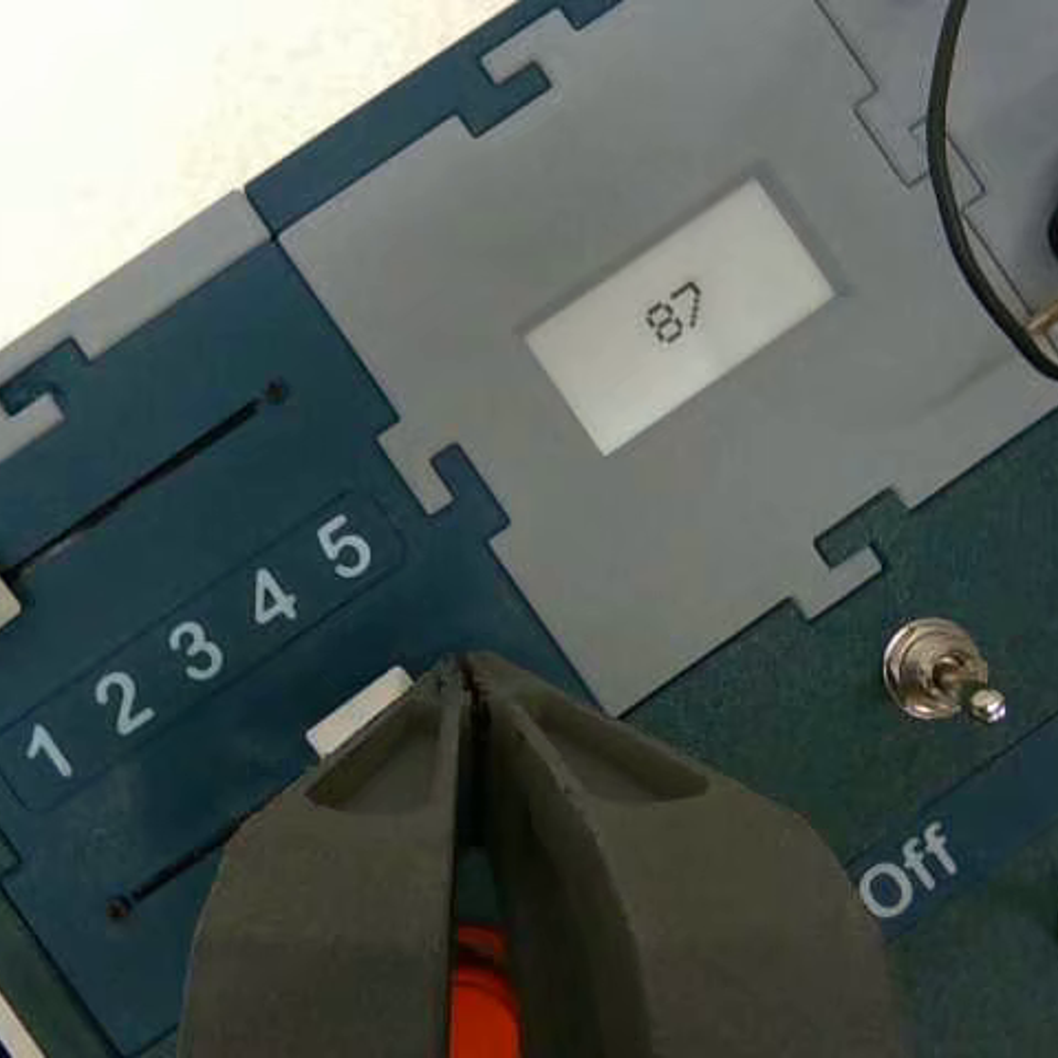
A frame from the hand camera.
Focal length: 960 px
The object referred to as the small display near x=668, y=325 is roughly 4.8 centimeters long.
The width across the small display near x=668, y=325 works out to 2.4 centimeters.
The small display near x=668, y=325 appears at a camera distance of 16.1 centimeters.
